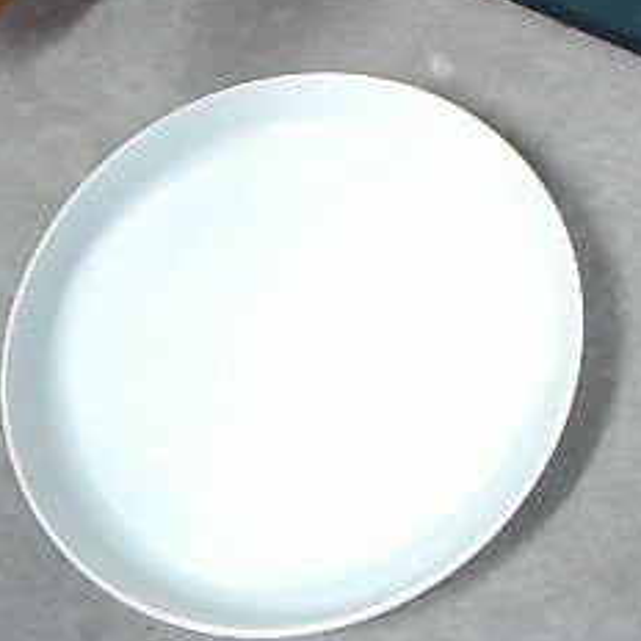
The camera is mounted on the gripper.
How wide should I open the fingers to get around the pale round plate? In m, please.
0.184 m

how far away is the pale round plate from the camera in this shot
In m, please.
0.399 m

